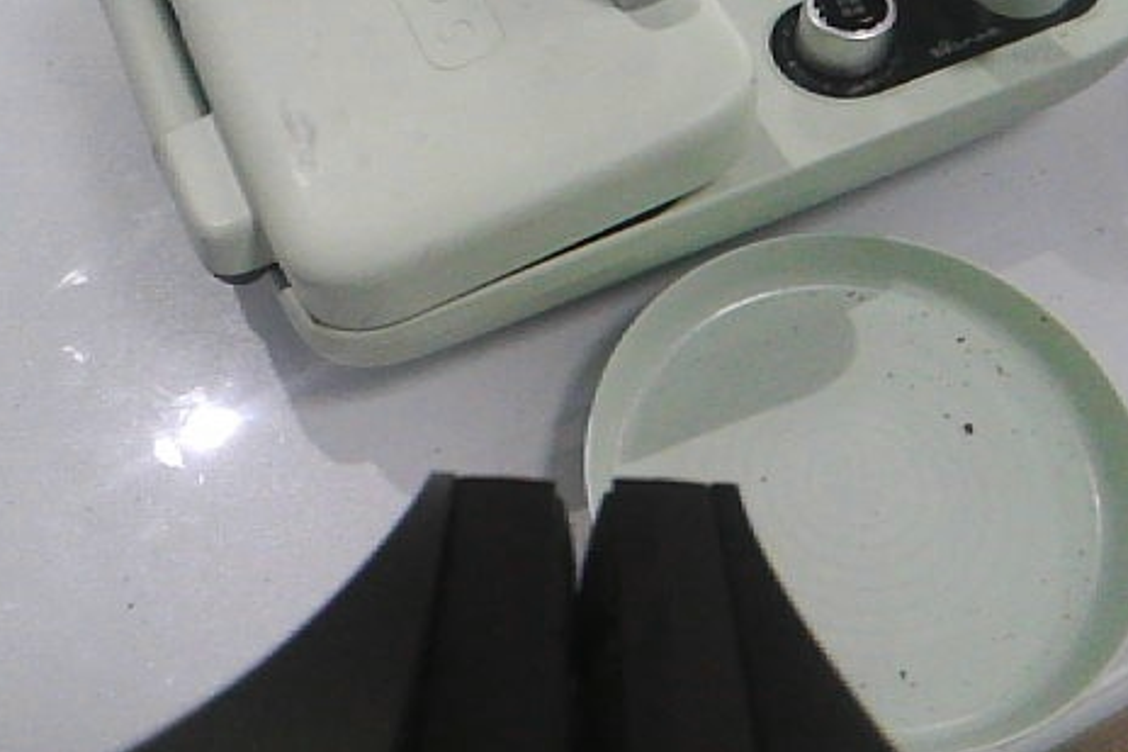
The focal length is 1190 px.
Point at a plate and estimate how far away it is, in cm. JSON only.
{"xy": [932, 456], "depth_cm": 41.3}
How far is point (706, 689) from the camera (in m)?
0.08
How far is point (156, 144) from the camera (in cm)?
40.0
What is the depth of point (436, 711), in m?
0.08
